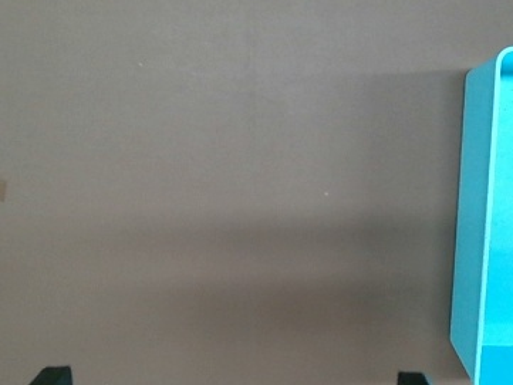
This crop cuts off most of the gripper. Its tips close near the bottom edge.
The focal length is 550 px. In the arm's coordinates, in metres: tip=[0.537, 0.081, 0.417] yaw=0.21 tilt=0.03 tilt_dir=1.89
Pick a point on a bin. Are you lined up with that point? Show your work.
Bin: pixel (472, 210)
Where the gripper would land: (263, 206)
Gap right in the image: about 0.203 m
Gap up in the image: about 0.000 m
Image right, in the arm's axes = (cos(yaw), sin(yaw)) = (cos(0.21), sin(0.21)) = (0.978, 0.208)
Image up, in the arm's axes = (-sin(yaw), cos(yaw)) = (-0.208, 0.978)
Move = gap right * image right + gap up * image up = 0.203 * (0.978, 0.208) + 0.000 * (-0.208, 0.978) = (0.199, 0.042) m
Target = tip + move = (0.537, 0.081) + (0.199, 0.042) = (0.736, 0.123) m
Length of the move = sqrt(0.199^2 + 0.042^2) = 0.203 m
Lined up (within 0.02 m)? 0.203 >= 0.02, so no
